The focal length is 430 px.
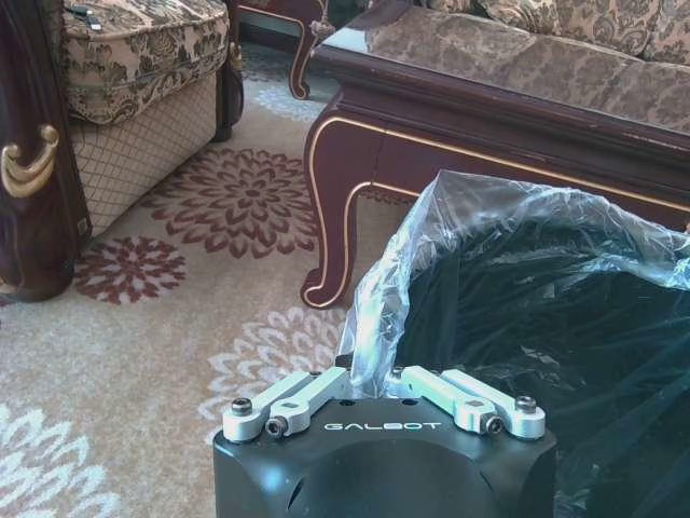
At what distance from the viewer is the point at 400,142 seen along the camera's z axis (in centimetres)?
65.5

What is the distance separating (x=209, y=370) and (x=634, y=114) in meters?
0.768

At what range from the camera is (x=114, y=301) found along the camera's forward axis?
0.812 m

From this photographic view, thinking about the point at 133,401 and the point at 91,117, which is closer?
the point at 133,401

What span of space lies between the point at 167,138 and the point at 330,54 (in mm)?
633

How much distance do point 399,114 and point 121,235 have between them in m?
0.695

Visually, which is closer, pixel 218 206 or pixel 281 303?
pixel 281 303

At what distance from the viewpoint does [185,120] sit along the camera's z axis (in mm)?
1101

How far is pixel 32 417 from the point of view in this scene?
2.017 ft

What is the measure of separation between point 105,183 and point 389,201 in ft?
2.533

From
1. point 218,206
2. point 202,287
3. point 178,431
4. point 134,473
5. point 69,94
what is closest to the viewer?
point 134,473

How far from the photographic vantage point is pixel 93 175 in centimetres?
80.3

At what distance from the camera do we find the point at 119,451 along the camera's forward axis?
1.976 ft

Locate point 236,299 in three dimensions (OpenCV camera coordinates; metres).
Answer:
(-0.226, 0.070, 0.878)

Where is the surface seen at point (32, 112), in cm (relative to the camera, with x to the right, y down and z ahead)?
(-45.7, -22.3, 61.3)

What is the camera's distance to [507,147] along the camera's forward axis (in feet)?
2.057

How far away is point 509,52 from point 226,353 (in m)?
0.793

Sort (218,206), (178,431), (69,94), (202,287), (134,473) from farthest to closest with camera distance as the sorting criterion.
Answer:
1. (218,206)
2. (202,287)
3. (69,94)
4. (178,431)
5. (134,473)

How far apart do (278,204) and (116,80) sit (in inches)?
20.82

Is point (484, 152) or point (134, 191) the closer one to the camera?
point (484, 152)

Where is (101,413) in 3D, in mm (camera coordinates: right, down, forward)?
(-370, 224, 639)

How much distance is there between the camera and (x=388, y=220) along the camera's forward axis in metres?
1.233

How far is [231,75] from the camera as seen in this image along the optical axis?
128.7 centimetres
